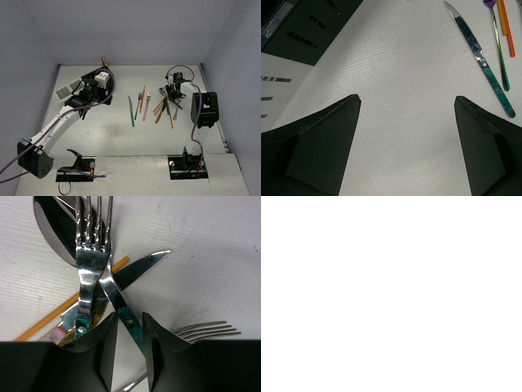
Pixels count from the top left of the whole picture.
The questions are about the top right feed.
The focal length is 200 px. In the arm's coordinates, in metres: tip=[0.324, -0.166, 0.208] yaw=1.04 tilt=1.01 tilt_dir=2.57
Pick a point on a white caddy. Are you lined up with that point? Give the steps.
White caddy: pixel (266, 88)
Where the gripper would land if lowered vertically: (404, 101)
Error right in the picture ~ -0.178 m
Error up in the picture ~ 0.015 m
Picture right, in the arm's axes = (cos(yaw), sin(yaw)) = (cos(1.04), sin(1.04)) = (0.506, 0.862)
Picture up, in the arm's axes = (-sin(yaw), cos(yaw)) = (-0.862, 0.506)
Move = error right * picture right + error up * picture up = -0.178 * (0.506, 0.862) + 0.015 * (-0.862, 0.506) = (-0.103, -0.146) m
Target = tip + move = (0.324, -0.166) + (-0.103, -0.146) = (0.221, -0.312) m
Length of the move = sqrt((-0.103)**2 + (-0.146)**2) = 0.179 m
Lined up (within 0.02 m)? 0.179 >= 0.02, so no
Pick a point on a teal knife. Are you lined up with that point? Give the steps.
Teal knife: pixel (480, 58)
Where the gripper would land if lowered vertically: (404, 101)
Error right in the picture ~ 0.130 m
Error up in the picture ~ 0.074 m
Picture right, in the arm's axes = (cos(yaw), sin(yaw)) = (cos(1.04), sin(1.04)) = (0.506, 0.862)
Picture up, in the arm's axes = (-sin(yaw), cos(yaw)) = (-0.862, 0.506)
Move = error right * picture right + error up * picture up = 0.130 * (0.506, 0.862) + 0.074 * (-0.862, 0.506) = (0.002, 0.150) m
Target = tip + move = (0.324, -0.166) + (0.002, 0.150) = (0.326, -0.016) m
Length of the move = sqrt(0.002**2 + 0.150**2) = 0.150 m
Lined up (within 0.02 m)? 0.150 >= 0.02, so no
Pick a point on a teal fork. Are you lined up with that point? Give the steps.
Teal fork: pixel (496, 37)
Where the gripper would land if lowered vertically: (404, 101)
Error right in the picture ~ 0.160 m
Error up in the picture ~ 0.110 m
Picture right, in the arm's axes = (cos(yaw), sin(yaw)) = (cos(1.04), sin(1.04)) = (0.506, 0.862)
Picture up, in the arm's axes = (-sin(yaw), cos(yaw)) = (-0.862, 0.506)
Move = error right * picture right + error up * picture up = 0.160 * (0.506, 0.862) + 0.110 * (-0.862, 0.506) = (-0.014, 0.194) m
Target = tip + move = (0.324, -0.166) + (-0.014, 0.194) = (0.310, 0.028) m
Length of the move = sqrt((-0.014)**2 + 0.194**2) = 0.195 m
Lined up (within 0.02 m)? 0.195 >= 0.02, so no
